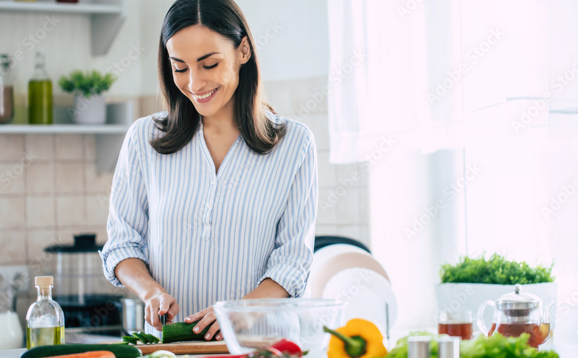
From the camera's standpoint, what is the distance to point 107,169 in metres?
3.03

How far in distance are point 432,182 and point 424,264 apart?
0.27 metres

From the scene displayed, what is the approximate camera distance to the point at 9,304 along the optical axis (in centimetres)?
267

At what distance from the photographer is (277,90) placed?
9.05ft

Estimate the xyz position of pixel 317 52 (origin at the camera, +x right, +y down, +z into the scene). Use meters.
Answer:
(0.09, -0.43, 2.65)

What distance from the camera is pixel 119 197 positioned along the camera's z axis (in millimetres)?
1643

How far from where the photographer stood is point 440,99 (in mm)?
2289

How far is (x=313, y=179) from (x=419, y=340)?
66cm

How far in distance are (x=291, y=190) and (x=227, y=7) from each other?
1.28 ft

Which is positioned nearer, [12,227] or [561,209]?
[561,209]

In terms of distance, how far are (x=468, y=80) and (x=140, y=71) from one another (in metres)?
1.46

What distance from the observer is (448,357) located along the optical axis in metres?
1.02

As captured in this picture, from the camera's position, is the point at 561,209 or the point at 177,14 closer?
the point at 177,14

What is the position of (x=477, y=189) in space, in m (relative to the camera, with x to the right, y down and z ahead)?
(0.57, 0.03, 2.37)

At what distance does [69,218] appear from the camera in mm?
2999

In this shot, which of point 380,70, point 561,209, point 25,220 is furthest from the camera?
point 25,220

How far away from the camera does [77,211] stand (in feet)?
9.90

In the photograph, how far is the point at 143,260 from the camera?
5.33ft

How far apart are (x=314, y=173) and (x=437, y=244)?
1.02m

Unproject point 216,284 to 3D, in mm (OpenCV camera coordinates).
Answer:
(-148, 217, 1603)

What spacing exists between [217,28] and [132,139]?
0.32 m

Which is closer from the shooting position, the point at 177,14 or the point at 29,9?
the point at 177,14

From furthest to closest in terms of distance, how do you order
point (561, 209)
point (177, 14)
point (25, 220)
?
point (25, 220)
point (561, 209)
point (177, 14)
